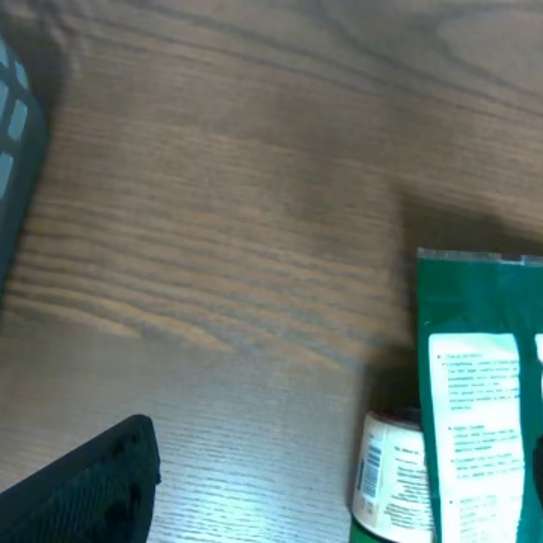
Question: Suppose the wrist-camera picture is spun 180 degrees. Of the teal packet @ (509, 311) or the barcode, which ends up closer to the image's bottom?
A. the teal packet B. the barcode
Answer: A

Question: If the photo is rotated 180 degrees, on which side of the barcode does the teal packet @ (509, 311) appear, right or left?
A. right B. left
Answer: B

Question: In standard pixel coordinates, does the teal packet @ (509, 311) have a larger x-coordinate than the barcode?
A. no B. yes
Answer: B

